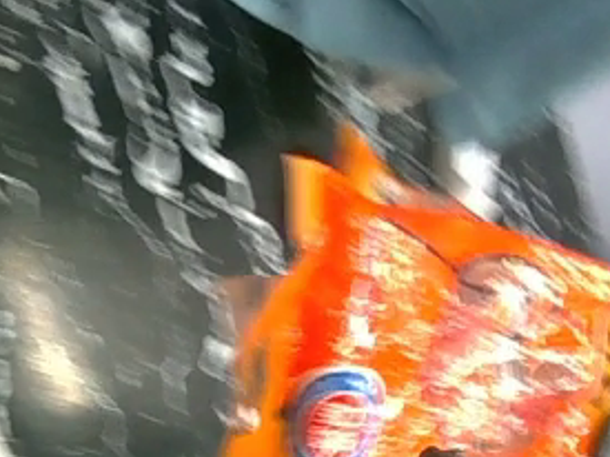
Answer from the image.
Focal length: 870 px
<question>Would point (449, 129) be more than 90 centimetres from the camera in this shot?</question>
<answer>No</answer>
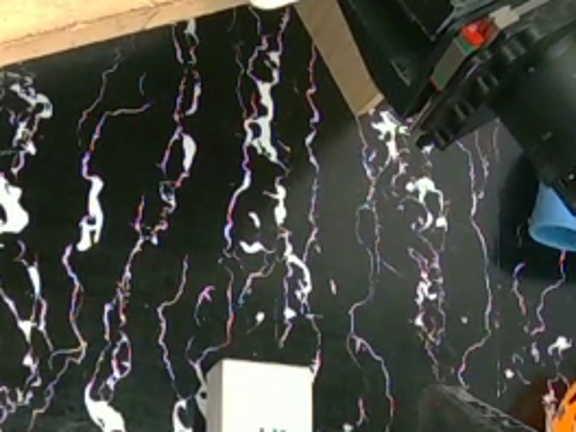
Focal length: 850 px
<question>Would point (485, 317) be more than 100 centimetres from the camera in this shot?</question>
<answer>No</answer>
